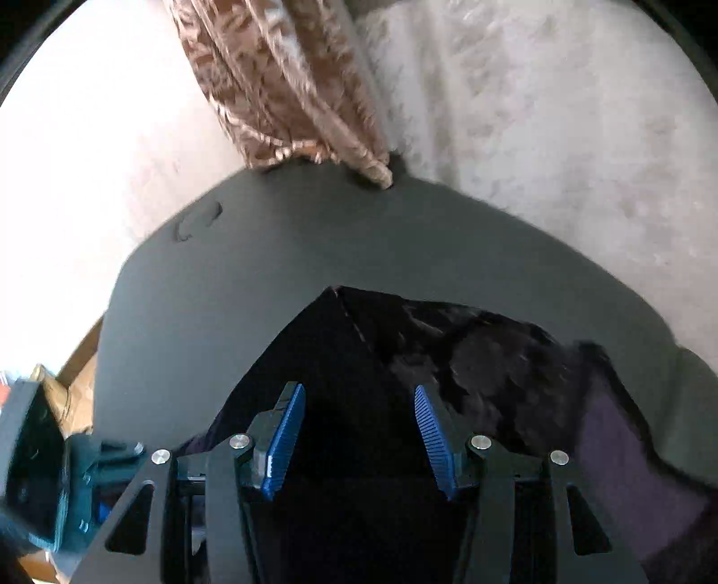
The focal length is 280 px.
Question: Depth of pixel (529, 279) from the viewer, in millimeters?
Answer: 218 mm

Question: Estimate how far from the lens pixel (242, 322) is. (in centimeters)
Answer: 27.9 cm

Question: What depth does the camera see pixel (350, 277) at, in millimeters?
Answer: 275 mm

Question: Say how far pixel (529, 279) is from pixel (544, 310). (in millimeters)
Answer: 36 mm

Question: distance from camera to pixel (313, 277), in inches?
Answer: 11.4 in

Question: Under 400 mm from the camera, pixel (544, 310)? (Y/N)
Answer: Y

